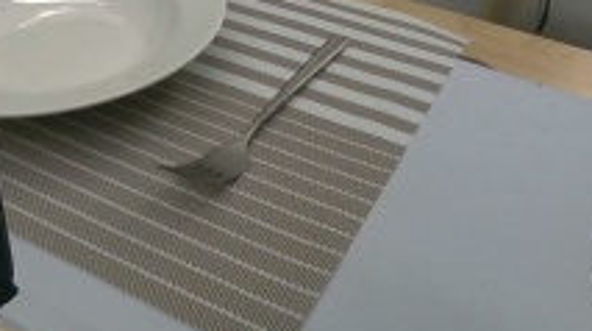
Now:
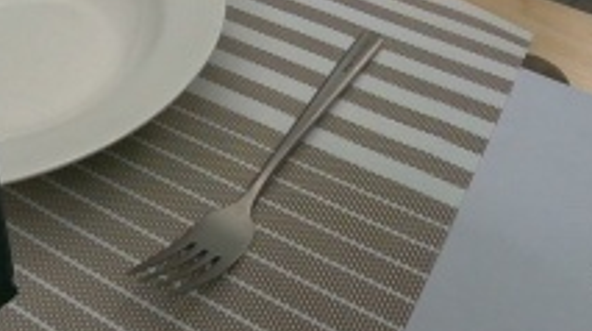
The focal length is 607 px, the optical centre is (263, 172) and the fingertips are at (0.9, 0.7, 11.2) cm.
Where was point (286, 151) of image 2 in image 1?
[272, 111]
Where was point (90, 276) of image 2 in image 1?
[120, 187]
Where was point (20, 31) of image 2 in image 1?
[68, 31]
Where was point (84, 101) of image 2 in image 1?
[115, 74]
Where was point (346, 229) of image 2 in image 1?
[319, 159]
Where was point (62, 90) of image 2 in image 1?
[98, 68]
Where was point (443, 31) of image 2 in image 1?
[396, 36]
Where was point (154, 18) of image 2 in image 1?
[171, 18]
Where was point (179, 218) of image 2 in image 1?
[187, 151]
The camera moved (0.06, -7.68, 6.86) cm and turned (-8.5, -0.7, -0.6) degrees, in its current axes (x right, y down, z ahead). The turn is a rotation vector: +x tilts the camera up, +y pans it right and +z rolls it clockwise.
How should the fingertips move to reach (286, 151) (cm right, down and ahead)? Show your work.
In image 1: (272, 111)
Lens distortion: small
Without the rotation = (272, 111) rotated by (8.5, 0.7, 0.6) degrees = (281, 18)
Disparity in y = 18 - 151 = -133 px
Pixels from centre = 18 - 172 = -154 px
Depth = (focal length × move down - pixels from centre × move ahead) / disparity = (607 × (-7.68) - (-154) × 6.86) / (-133) = (-4661.76 - (-1056.44)) / (-133) = -3605.32 / (-133) = 27.1 cm
Right of the camera = (x - centre x) × depth / focal length = (286 - 263) × 27.1 / 607 = 1.0 cm
Down from the camera = (y - centre y) × depth / focal length = (151 - 172) × 27.1 / 607 = -0.9 cm
Offset = (right, down, depth) - fingertips = (1.0, -0.9, 27.1) - (0.9, 0.7, 11.2) = (0.1, -1.6, 15.9) cm
Is that point where the fingertips would close? no
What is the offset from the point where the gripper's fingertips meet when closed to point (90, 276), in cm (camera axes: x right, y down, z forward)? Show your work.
In image 1: (120, 187)
Lens distortion: small
Without the rotation = (120, 187) rotated by (8.5, 0.7, 0.6) degrees = (127, 95)
Disparity in y = 95 - 276 = -181 px
Pixels from centre = 95 - 172 = -77 px
Depth = (focal length × move down - pixels from centre × move ahead) / disparity = (607 × (-7.68) - (-77) × 6.86) / (-181) = (-4661.76 - (-528.22)) / (-181) = -4133.54 / (-181) = 22.8 cm
Right of the camera = (x - centre x) × depth / focal length = (90 - 263) × 22.8 / 607 = -6.5 cm
Down from the camera = (y - centre y) × depth / focal length = (276 - 172) × 22.8 / 607 = 3.9 cm
Offset = (right, down, depth) - fingertips = (-6.5, 3.9, 22.8) - (0.9, 0.7, 11.2) = (-7.4, 3.2, 11.6) cm
Is that point where the fingertips would close? no
